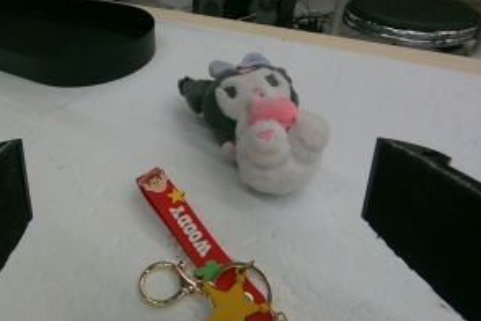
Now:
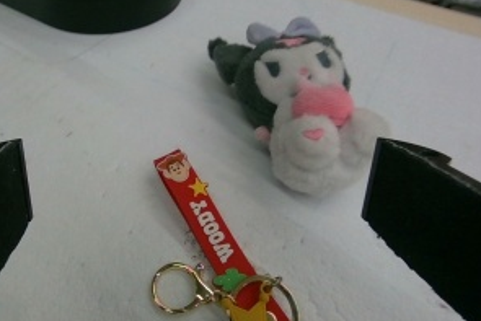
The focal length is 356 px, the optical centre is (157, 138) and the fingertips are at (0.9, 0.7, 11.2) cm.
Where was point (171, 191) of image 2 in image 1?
[152, 201]
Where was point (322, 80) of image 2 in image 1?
[271, 96]
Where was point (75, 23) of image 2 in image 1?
[62, 78]
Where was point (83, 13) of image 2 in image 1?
[69, 69]
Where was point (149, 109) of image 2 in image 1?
[130, 141]
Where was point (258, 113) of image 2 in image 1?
[223, 131]
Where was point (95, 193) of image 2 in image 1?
[85, 212]
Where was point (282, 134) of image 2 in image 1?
[243, 141]
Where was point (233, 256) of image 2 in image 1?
[212, 250]
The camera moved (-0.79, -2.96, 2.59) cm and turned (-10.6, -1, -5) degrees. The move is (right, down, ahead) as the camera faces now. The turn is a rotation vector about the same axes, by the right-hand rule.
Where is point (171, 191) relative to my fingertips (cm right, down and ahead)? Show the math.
Same point in image 1: (152, 201)
Lens distortion: small
Without the rotation = (152, 201) rotated by (10.6, 1, 5) degrees = (156, 134)
Parallax in y = 134 − 191 = -57 px
Pixels from centre = 134 − 138 = -4 px
Depth = (focal length × move down − pixels from centre × move ahead) / parallax = (356 × (-2.96) − (-4) × 2.59) / (-57) = (-1053.76 − (-10.36)) / (-57) = -1043.4 / (-57) = 18.3 cm
Right of the camera = (x − centre x) × depth / focal length = (171 − 157) × 18.3 / 356 = 0.7 cm
Down from the camera = (y − centre y) × depth / focal length = (191 − 138) × 18.3 / 356 = 2.7 cm
Offset = (right, down, depth) − fingertips = (0.7, 2.7, 18.3) − (0.9, 0.7, 11.2) = (-0.2, 2.0, 7.1) cm
If I closed now, would that point be between the fingertips? no
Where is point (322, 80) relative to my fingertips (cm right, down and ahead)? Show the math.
Same point in image 1: (271, 96)
Lens distortion: small
Without the rotation = (271, 96) rotated by (10.6, 1, 5) degrees = (289, 38)
Parallax in y = 38 − 80 = -42 px
Pixels from centre = 38 − 138 = -100 px
Depth = (focal length × move down − pixels from centre × move ahead) / parallax = (356 × (-2.96) − (-100) × 2.59) / (-42) = (-1053.76 − (-259)) / (-42) = -794.76 / (-42) = 18.9 cm
Right of the camera = (x − centre x) × depth / focal length = (322 − 157) × 18.9 / 356 = 8.8 cm
Down from the camera = (y − centre y) × depth / focal length = (80 − 138) × 18.9 / 356 = -3.1 cm
Offset = (right, down, depth) − fingertips = (8.8, -3.1, 18.9) − (0.9, 0.7, 11.2) = (7.9, -3.8, 7.7) cm
If I closed now, would that point be between the fingertips? no
